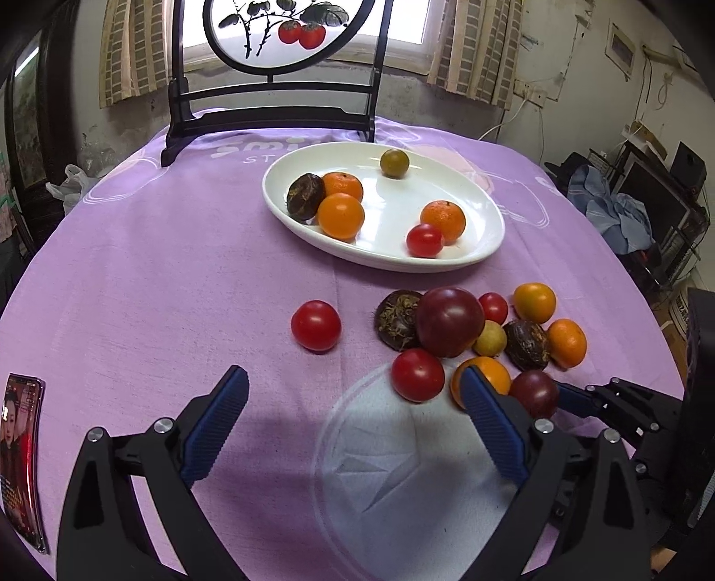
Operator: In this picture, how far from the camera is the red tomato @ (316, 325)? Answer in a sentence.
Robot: The range from the camera to the red tomato @ (316, 325) is 6.3 inches.
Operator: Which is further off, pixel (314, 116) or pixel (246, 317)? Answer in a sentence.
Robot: Comparing pixel (246, 317) and pixel (314, 116), the more distant object is pixel (314, 116).
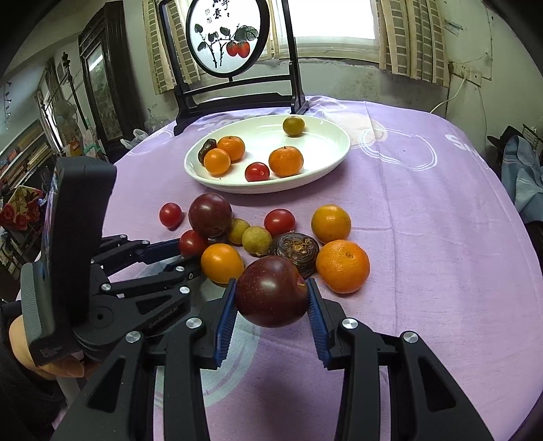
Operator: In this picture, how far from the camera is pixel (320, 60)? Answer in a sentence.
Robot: The range from the camera to pixel (320, 60) is 30.0 inches.
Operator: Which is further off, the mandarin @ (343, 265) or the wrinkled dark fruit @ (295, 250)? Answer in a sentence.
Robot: Comparing the wrinkled dark fruit @ (295, 250) and the mandarin @ (343, 265), the more distant object is the wrinkled dark fruit.
